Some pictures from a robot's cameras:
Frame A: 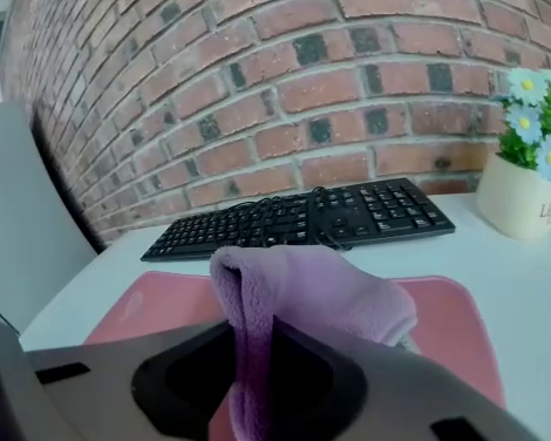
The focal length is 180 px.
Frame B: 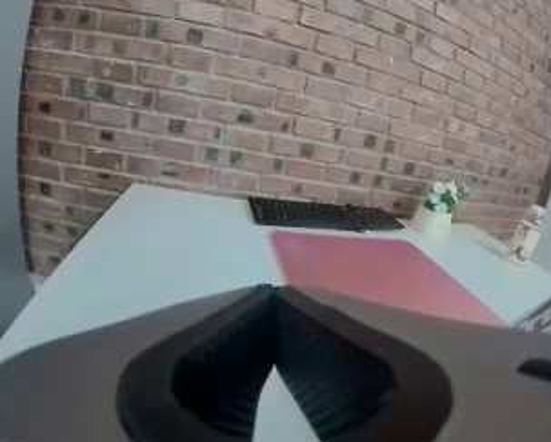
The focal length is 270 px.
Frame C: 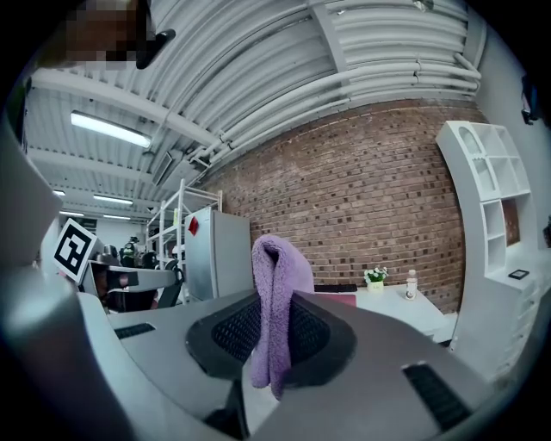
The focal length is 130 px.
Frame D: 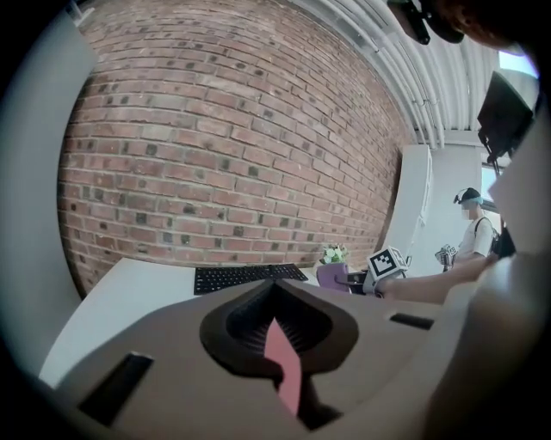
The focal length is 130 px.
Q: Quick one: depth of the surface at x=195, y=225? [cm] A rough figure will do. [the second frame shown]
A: 57
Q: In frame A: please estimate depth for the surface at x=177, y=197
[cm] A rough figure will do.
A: 37
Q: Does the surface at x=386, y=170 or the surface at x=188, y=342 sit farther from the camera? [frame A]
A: surface at x=386, y=170
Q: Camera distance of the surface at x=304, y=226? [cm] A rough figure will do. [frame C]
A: 124
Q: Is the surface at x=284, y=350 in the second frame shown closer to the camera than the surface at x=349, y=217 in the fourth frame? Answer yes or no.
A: yes
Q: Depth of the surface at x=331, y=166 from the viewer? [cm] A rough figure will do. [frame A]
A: 28
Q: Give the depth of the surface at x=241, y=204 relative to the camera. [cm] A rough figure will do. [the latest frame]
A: 47
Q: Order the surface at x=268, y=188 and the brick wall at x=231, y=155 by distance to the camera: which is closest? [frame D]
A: brick wall at x=231, y=155
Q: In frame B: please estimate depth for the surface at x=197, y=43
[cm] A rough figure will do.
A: 56
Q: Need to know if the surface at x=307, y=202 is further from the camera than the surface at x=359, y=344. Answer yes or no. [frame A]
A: yes
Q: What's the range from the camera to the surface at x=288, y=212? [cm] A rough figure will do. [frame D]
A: 57
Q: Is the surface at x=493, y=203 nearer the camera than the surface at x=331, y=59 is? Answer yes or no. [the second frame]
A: no
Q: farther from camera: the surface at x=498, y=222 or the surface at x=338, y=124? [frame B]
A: surface at x=498, y=222
